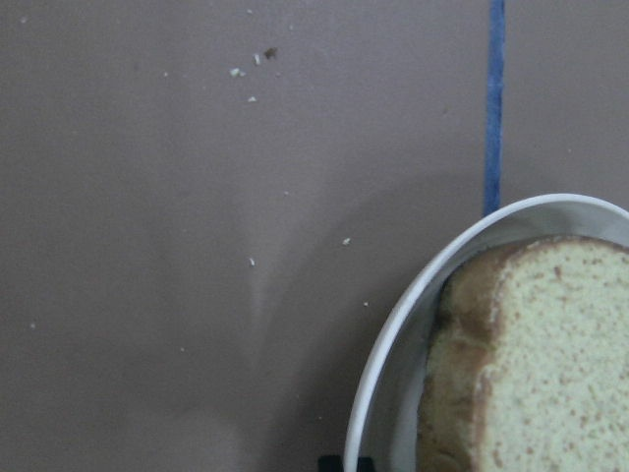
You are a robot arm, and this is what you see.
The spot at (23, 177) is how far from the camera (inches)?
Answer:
It's roughly 5.6 in from the lens.
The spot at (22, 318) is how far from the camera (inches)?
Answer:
It's roughly 5.6 in from the lens.
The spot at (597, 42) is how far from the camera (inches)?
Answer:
It's roughly 9.6 in from the lens.
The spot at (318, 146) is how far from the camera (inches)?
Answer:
It's roughly 7.1 in from the lens.
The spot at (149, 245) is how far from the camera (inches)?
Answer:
It's roughly 6.2 in from the lens.
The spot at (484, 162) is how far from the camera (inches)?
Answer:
It's roughly 8.4 in from the lens.
